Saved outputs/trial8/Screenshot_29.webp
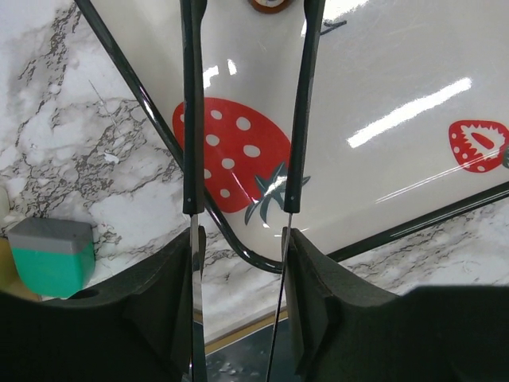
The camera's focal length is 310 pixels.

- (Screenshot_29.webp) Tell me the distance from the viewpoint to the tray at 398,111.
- 17.2 cm
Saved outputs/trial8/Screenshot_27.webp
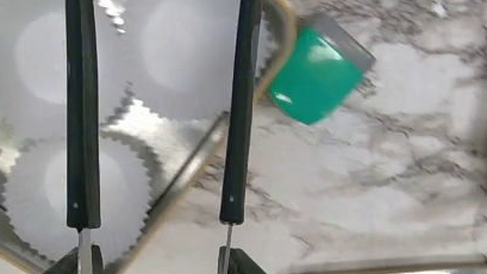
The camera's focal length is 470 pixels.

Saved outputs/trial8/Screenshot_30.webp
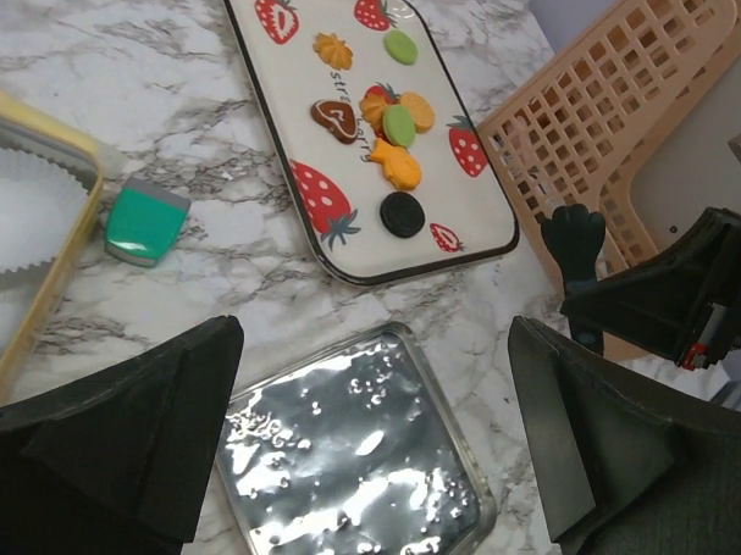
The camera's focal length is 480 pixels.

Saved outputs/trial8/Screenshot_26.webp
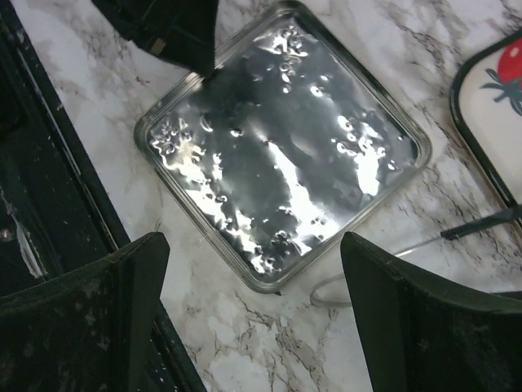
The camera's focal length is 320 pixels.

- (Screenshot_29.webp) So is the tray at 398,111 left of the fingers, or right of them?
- right
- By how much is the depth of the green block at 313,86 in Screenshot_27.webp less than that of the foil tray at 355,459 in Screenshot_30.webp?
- 9.4 cm
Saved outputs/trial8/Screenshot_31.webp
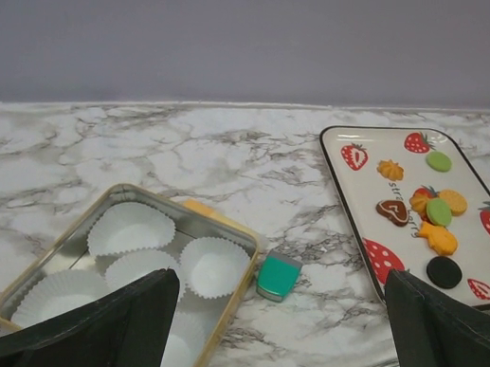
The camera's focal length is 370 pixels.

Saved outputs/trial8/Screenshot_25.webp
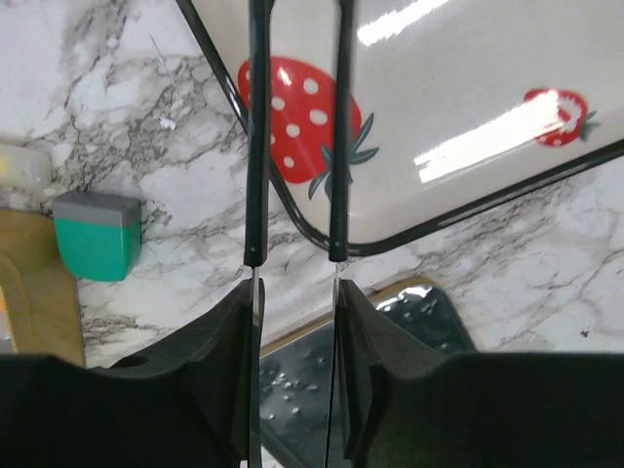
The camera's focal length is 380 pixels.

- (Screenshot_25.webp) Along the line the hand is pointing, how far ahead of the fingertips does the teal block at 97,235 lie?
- 6.2 cm
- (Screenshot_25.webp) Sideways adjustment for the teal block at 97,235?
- 11.9 cm left
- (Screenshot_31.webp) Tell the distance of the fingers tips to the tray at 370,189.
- 44.6 cm
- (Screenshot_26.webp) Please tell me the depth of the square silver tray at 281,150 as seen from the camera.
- 27.0 cm
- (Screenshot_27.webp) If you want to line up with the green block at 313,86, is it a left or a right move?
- right
